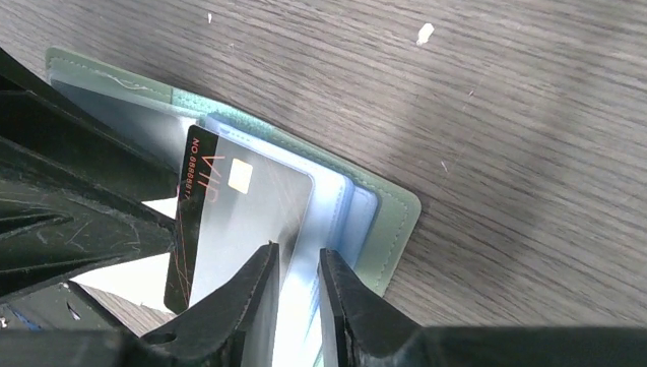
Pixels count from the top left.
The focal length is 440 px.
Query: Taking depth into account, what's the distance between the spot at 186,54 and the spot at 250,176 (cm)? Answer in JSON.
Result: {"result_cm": 5.7}
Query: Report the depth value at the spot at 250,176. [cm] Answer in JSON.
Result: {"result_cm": 15.5}
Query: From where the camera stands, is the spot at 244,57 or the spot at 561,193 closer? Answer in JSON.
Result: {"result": "spot at 561,193"}
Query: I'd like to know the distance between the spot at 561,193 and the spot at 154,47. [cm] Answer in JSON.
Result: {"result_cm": 15.6}
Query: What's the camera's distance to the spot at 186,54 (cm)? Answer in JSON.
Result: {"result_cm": 17.1}
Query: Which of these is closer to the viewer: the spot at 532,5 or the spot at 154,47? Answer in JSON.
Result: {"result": "spot at 532,5"}
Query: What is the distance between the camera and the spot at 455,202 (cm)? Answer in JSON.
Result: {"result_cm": 13.1}
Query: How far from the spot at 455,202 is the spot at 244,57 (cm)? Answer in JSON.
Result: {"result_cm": 8.8}
